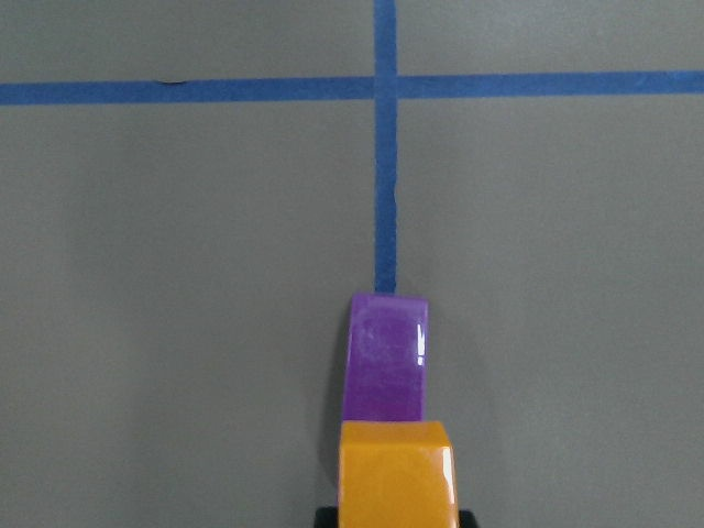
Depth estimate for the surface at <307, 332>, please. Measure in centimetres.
23.0 cm

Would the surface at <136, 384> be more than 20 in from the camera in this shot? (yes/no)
No

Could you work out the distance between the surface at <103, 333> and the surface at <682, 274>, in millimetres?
260 mm

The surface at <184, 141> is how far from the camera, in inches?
9.1 in

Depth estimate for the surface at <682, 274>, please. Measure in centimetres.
22.1 cm

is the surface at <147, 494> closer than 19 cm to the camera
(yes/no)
No

